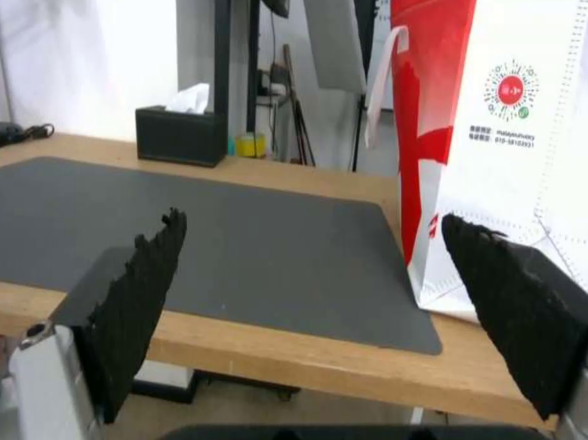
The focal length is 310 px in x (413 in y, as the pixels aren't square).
Pixel 137,212 is at a depth of 512 millimeters.
In this image, the depth of pixel 97,229 is roughly 455 millimeters.
Between pixel 163,268 and pixel 385,232, the more distant from the lens is pixel 385,232.
Taking depth into account, pixel 281,208 and pixel 163,268 are 490 millimeters apart.
In this image, the depth of pixel 281,208 is roughly 594 millimeters.
Measured from the camera, the closer of pixel 169,31 and pixel 68,217 is pixel 68,217.
The distance of pixel 169,31 from pixel 68,217 is about 548 millimeters.
